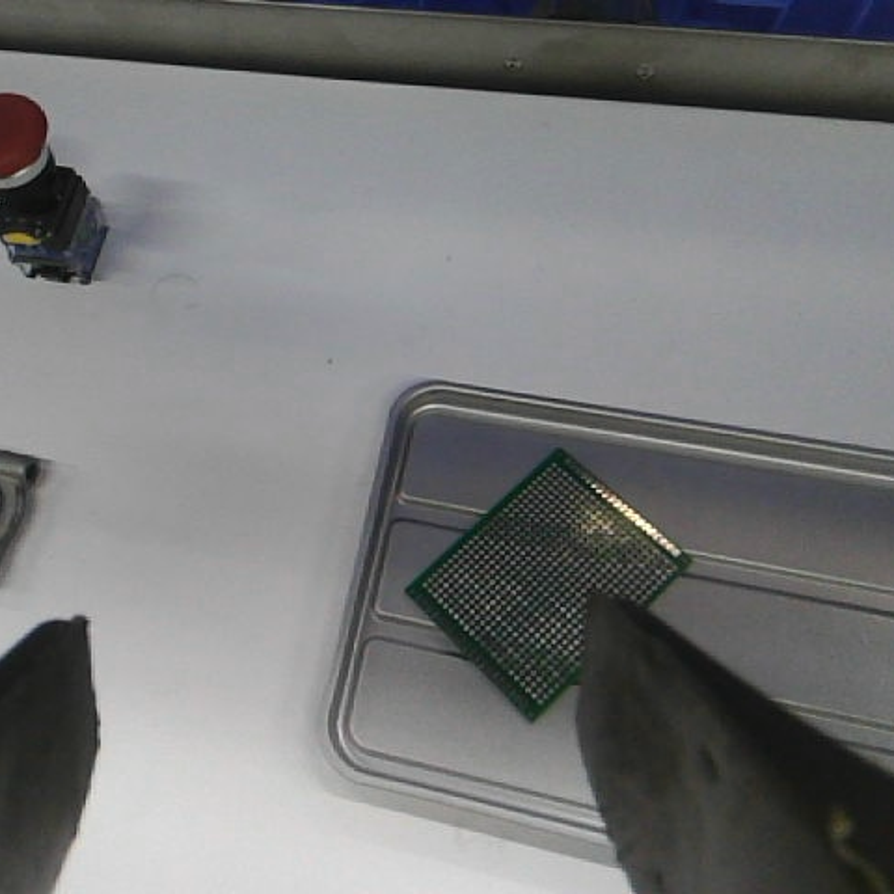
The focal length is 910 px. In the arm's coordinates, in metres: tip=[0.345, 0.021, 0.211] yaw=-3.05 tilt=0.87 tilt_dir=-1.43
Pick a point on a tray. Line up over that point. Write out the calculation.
Tray: at (798, 591)
Going straight down, the gripper lands at: (378, 837)
Error right in the picture ≈ 0.143 m
Error up in the picture ≈ 0.072 m
Picture right, in the arm's axes = (cos(yaw), sin(yaw)) = (cos(-3.05), sin(-3.05)) = (-0.996, -0.091)
Picture up, in the arm's axes = (-sin(yaw), cos(yaw)) = (0.091, -0.996)
Move = error right · picture right + error up · picture up = 0.143 · (-0.996, -0.091) + 0.072 · (0.091, -0.996) = (-0.136, -0.085) m
New position = tip + move = (0.345, 0.021) + (-0.136, -0.085) = (0.209, -0.064) m
Distance to move = √((-0.136)² + (-0.085)²) = 0.160 m
Lined up before moving (within 0.02 m)? 0.160 ≥ 0.02, so no
